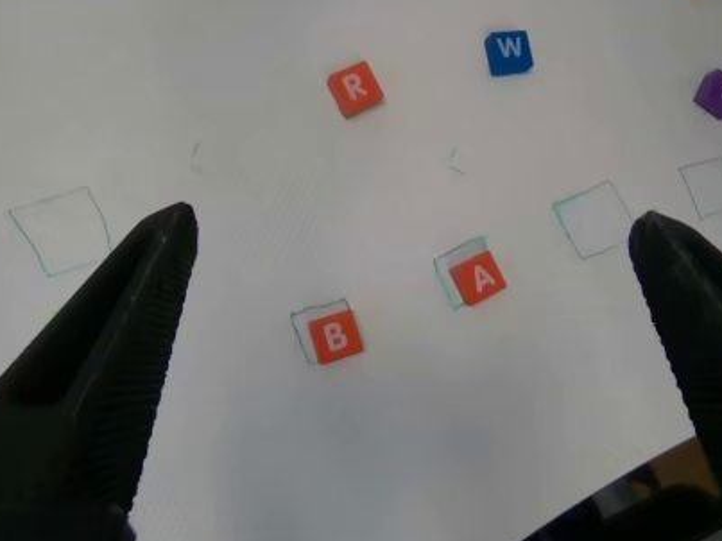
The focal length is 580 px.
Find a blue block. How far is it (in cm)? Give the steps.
Location: (507, 43)
Edges: (487, 56), (531, 49)
Size in the image = sqrt((531 - 487)^2 + (56 - 49)^2) = 45 px
Actual size ≈ 3.5 cm
Distance = focal length * actual size / size in the image = 580 * 3.5 / 45 = 45.1 cm
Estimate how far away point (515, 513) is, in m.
0.405
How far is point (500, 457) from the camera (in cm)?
40.9
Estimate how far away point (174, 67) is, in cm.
39.6
